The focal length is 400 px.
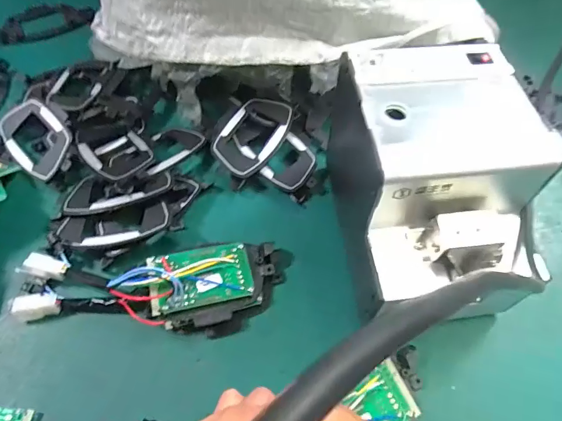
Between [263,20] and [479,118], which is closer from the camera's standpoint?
[479,118]

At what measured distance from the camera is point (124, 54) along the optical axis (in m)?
0.425

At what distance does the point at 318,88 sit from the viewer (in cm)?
40.5

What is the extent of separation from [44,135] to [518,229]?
0.457 m

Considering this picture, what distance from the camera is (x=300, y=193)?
1.306 feet

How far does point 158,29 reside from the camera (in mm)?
399

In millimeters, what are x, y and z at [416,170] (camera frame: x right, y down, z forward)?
(85, -25, 245)

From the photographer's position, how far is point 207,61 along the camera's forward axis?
39.7 centimetres

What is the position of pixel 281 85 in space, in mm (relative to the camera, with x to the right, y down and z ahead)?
(1, -130, 415)

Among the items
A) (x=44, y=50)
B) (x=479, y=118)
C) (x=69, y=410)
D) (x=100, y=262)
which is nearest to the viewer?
(x=479, y=118)

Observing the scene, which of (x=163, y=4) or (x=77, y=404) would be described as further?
(x=163, y=4)

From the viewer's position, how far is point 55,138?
1.354ft

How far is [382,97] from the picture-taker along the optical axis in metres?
0.273

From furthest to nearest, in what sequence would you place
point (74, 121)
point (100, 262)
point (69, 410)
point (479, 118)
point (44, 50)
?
point (44, 50), point (74, 121), point (100, 262), point (69, 410), point (479, 118)

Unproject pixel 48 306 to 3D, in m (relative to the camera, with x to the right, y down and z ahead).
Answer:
(-0.187, 0.078, 0.335)

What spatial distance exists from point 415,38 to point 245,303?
314 millimetres

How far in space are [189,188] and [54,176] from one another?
135mm

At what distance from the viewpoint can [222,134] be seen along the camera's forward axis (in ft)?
1.359

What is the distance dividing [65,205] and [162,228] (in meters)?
0.103

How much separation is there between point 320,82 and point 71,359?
32.8cm

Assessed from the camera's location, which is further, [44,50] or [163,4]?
[44,50]

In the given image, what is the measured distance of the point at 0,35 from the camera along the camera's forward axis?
0.507 m

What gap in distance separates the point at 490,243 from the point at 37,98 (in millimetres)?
465
